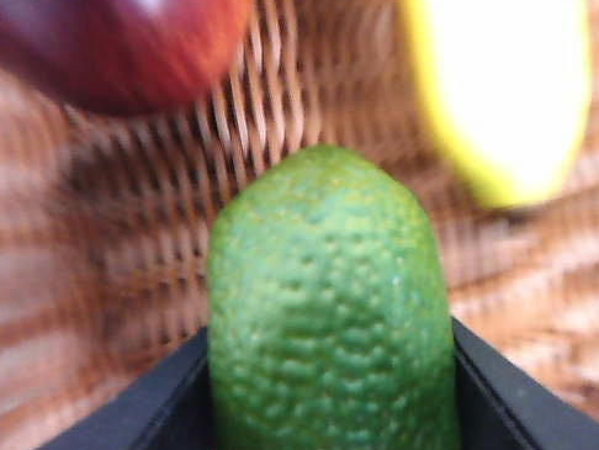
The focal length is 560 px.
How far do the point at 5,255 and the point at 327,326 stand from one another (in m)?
0.102

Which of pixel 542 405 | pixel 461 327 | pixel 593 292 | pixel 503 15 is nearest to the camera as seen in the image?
pixel 542 405

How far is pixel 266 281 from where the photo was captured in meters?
0.088

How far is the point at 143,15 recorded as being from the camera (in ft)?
0.379

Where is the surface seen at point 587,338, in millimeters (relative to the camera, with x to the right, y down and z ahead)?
(89, 35, 171)

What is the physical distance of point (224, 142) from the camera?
6.75 inches

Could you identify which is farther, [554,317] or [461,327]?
[554,317]

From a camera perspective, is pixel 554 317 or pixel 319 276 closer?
pixel 319 276

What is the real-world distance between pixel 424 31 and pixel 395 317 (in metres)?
0.086

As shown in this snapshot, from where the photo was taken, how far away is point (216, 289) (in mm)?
96

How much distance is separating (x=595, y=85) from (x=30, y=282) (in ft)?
0.537

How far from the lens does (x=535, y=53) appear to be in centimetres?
14.0

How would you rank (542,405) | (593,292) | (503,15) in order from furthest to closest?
(593,292) > (503,15) > (542,405)

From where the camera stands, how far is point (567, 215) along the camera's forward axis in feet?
0.549

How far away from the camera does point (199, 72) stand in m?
0.134

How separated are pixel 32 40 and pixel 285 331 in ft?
0.260

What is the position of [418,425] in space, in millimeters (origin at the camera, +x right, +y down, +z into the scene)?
(18, 31, 86)

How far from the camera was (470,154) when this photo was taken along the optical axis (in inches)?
5.66

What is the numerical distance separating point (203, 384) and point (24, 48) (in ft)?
0.250

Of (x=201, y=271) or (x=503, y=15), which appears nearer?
(x=503, y=15)

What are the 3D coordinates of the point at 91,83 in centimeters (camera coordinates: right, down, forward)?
(-4.5, -3.1, 12.4)

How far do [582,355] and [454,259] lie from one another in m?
0.049

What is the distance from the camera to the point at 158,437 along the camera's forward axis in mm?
87
